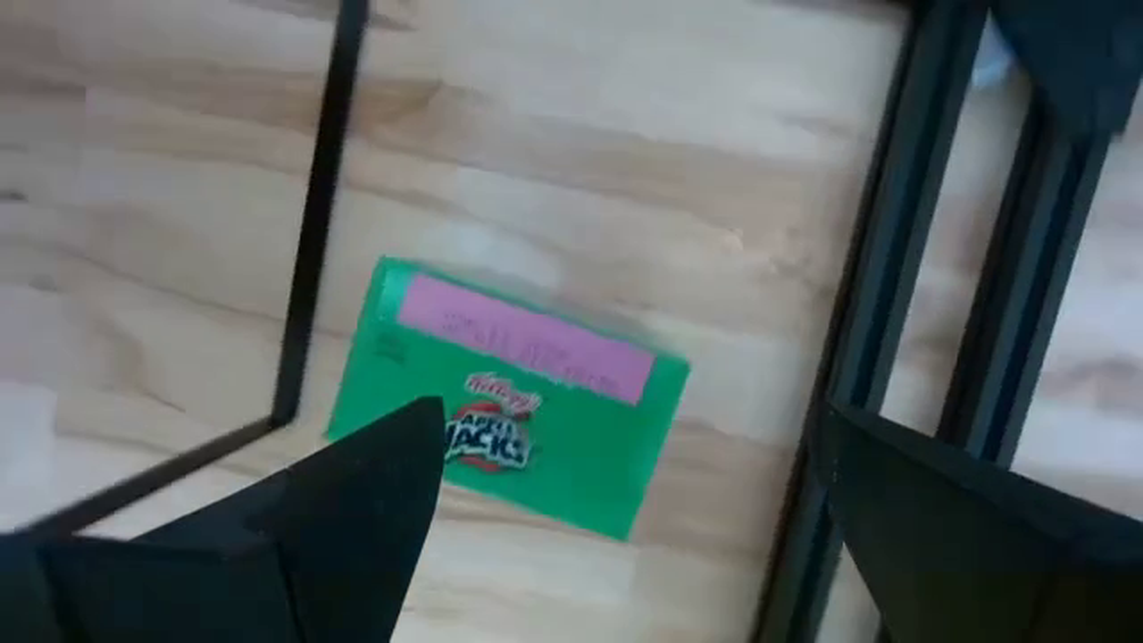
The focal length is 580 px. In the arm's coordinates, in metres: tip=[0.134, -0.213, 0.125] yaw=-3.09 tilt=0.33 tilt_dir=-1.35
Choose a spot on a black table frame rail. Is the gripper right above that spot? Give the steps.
Black table frame rail: at (901, 193)
Going straight down, the gripper lands at: (629, 407)
Error right in the picture ≈ 0.106 m
Error up in the picture ≈ 0.065 m
Picture right, in the arm's axes = (cos(yaw), sin(yaw)) = (cos(-3.09), sin(-3.09)) = (-0.999, -0.052)
Picture up, in the arm's axes = (-sin(yaw), cos(yaw)) = (0.052, -0.999)
Move = error right × picture right + error up × picture up = 0.106 × (-0.999, -0.052) + 0.065 × (0.052, -0.999) = (-0.103, -0.070) m
Target = tip + move = (0.134, -0.213) + (-0.103, -0.070) = (0.031, -0.283) m
Length of the move = √((-0.103)² + (-0.070)²) = 0.125 m
Lined up (within 0.02 m)? 0.125 ≥ 0.02, so no
